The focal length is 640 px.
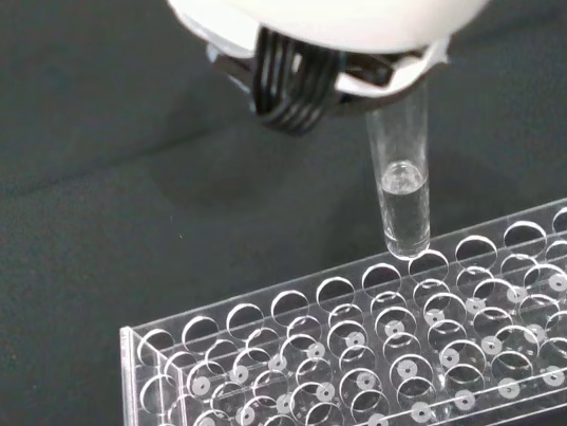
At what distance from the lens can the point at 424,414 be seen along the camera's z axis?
0.344 m

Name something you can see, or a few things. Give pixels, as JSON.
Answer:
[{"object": "clear test tube", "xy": [400, 187]}, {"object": "clear plastic rack", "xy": [400, 351]}]

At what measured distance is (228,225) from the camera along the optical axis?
0.441 metres

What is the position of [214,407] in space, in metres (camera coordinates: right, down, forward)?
(-0.039, 0.111, 0.369)

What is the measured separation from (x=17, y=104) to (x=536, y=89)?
0.414 metres

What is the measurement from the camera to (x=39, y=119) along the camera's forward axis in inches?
21.27

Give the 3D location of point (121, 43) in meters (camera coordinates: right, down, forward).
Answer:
(-0.139, -0.146, 0.566)

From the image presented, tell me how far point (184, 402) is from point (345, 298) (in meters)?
0.110

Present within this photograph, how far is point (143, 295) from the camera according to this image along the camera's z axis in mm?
428

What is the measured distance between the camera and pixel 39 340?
0.428m

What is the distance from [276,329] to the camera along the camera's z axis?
36.9cm

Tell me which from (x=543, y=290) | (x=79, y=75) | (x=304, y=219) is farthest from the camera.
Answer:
(x=79, y=75)

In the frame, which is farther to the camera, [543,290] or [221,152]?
[221,152]

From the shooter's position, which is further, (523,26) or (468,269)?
(523,26)

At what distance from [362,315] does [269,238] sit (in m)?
0.090

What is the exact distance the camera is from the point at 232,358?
0.377 m

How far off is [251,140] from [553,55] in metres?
0.220

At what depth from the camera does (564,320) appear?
351 millimetres
